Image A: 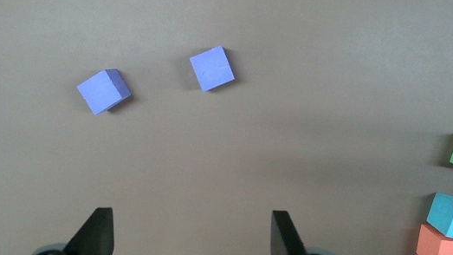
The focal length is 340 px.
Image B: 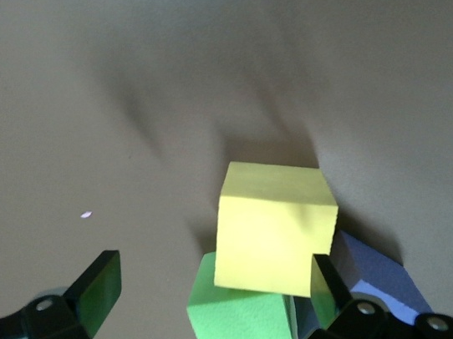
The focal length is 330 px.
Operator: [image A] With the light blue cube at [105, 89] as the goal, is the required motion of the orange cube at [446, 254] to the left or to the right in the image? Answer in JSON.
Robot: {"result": "left"}
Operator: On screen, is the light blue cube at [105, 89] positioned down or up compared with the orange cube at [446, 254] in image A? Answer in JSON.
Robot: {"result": "up"}
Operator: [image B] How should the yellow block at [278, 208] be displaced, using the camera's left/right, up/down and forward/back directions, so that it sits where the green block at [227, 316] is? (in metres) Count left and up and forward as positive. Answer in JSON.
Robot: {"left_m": 0.028, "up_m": -0.071, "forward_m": 0.023}
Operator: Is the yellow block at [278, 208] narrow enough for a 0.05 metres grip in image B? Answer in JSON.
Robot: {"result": false}
